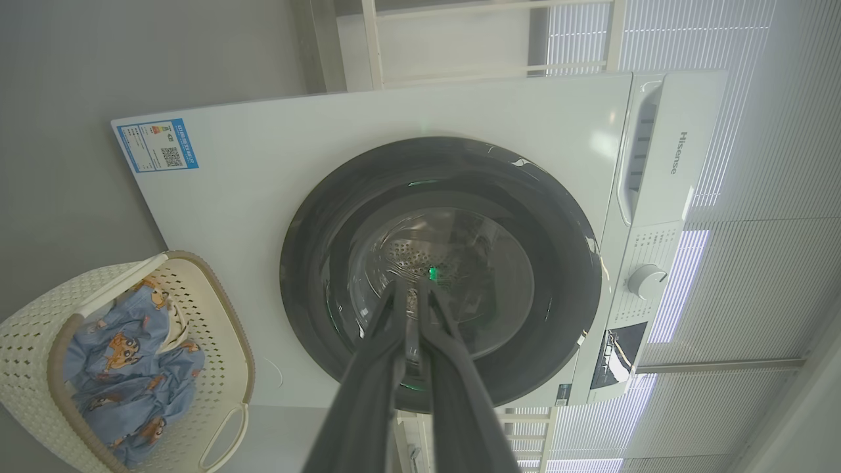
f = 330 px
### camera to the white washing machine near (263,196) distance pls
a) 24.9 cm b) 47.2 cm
b) 47.2 cm

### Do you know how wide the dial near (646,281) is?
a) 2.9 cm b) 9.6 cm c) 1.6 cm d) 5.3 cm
d) 5.3 cm

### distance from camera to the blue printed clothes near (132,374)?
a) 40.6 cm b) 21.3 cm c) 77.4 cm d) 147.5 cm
a) 40.6 cm

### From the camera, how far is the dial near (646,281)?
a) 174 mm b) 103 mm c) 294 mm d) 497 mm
d) 497 mm

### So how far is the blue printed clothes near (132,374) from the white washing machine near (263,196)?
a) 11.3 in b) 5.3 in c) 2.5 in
a) 11.3 in

